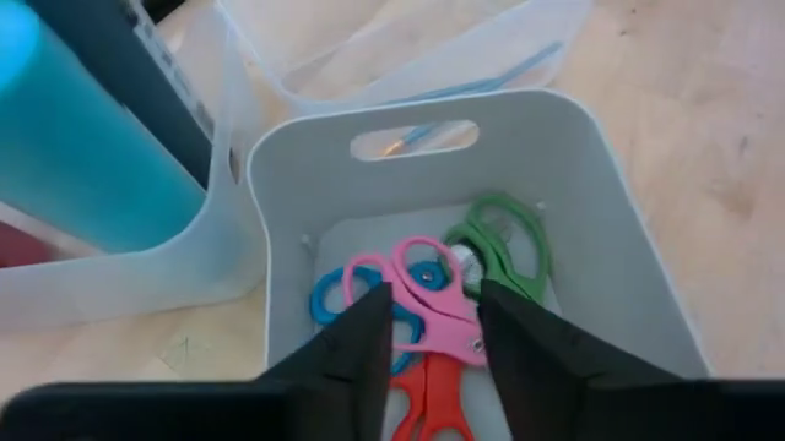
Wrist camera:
**Tell me how far into the scene the scissors seen at [475, 240] sits, measured from the camera. Give it in millimetres. A rough figure will do. Reply in plain English.**
It's roughly 206 mm from the lens.

**Which way must you shift to be aligned with the scissors seen at [475, 240]: left or right? Reply in plain English.**
Right, no doubt.

